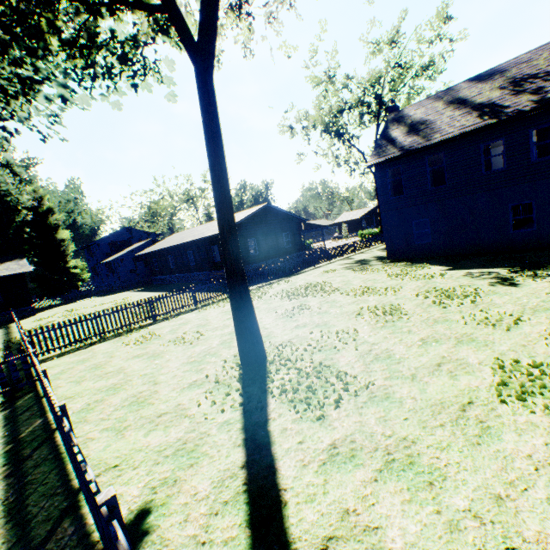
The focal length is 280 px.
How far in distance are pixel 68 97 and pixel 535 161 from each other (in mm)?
21463

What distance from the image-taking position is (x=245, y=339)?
6824 mm

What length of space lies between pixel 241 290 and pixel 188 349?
3.84 meters

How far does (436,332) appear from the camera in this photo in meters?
6.97

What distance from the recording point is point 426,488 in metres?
3.09

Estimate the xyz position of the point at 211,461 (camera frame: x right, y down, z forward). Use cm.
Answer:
(-94, 277, 407)

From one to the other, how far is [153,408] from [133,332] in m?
8.21

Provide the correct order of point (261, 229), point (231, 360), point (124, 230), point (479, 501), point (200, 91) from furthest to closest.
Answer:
point (124, 230)
point (261, 229)
point (231, 360)
point (200, 91)
point (479, 501)

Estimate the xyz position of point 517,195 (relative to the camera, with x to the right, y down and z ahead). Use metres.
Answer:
(13.03, -4.27, 14.76)

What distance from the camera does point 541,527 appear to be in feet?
8.32

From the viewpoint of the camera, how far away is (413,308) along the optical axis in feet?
29.7

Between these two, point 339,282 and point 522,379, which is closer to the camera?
point 522,379

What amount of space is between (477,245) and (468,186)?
354cm

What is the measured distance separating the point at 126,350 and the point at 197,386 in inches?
214

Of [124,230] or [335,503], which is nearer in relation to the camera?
[335,503]

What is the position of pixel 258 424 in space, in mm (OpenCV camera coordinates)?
(-287, 2565, 4703)

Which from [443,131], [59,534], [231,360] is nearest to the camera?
[59,534]

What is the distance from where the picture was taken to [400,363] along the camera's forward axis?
5.79 m

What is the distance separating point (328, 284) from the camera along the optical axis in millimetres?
15484

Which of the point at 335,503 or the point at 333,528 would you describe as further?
the point at 335,503

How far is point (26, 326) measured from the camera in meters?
21.3

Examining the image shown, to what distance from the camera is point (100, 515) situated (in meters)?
2.33

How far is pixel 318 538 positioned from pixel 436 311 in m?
7.32
